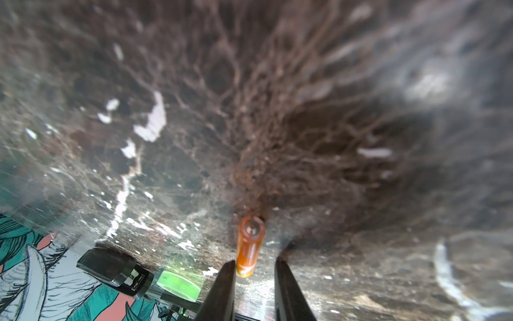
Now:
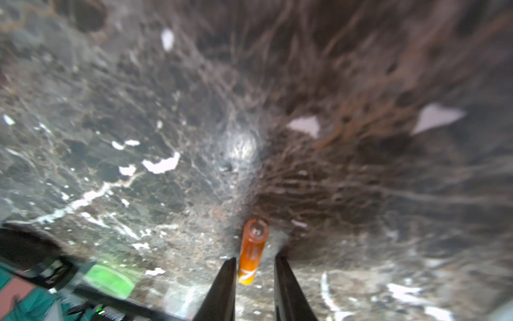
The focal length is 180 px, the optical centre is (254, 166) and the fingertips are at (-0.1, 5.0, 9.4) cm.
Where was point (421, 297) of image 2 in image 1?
out of view
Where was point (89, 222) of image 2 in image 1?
[137, 228]
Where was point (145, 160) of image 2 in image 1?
[135, 126]
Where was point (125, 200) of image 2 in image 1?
[147, 193]
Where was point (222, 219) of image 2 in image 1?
[249, 184]
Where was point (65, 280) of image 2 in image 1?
[145, 287]
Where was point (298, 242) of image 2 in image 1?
[380, 192]
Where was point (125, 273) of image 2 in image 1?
[187, 277]
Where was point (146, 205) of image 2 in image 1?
[167, 193]
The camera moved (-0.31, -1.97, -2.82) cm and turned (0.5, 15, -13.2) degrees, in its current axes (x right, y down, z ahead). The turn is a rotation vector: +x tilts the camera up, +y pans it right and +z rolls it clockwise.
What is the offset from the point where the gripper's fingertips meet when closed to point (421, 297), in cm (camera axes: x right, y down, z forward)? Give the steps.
Same point in image 1: out of view, so can't triangulate
Estimated depth: about 8.1 cm
Right of the camera: about 7.6 cm
Down from the camera: about 5.5 cm
Offset = (right, down, depth) - fingertips = (7.6, 5.5, 8.1) - (-0.1, 5.0, 9.4) = (7.7, 0.5, -1.3) cm
Between the fingers? no
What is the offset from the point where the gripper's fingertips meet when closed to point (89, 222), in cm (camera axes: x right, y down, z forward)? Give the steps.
Same point in image 1: (137, 228)
Lens distortion: small
Without the rotation = (137, 228) rotated by (-0.5, -15, 13.2) degrees = (38, 204)
Disparity in x = 38 - 89 = -51 px
Pixels from centre = 38 - 254 = -216 px
Depth = (focal length * move right - pixels from centre * move ahead) / disparity = (180 * (-0.31) - (-216) * (-2.82)) / (-51) = (-55.8 - 609.12) / (-51) = -664.92 / (-51) = 13.0 cm
Right of the camera: about -12.0 cm
Down from the camera: about 3.8 cm
Offset = (right, down, depth) - fingertips = (-12.0, 3.8, 13.0) - (-0.1, 5.0, 9.4) = (-11.9, -1.2, 3.6) cm
Between the fingers? no
